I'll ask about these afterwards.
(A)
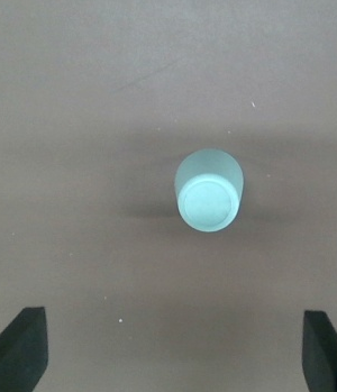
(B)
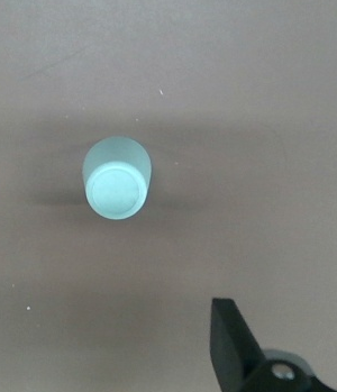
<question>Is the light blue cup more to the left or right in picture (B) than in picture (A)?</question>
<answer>left</answer>
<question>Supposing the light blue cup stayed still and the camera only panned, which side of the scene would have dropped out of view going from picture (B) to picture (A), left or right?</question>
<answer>right</answer>
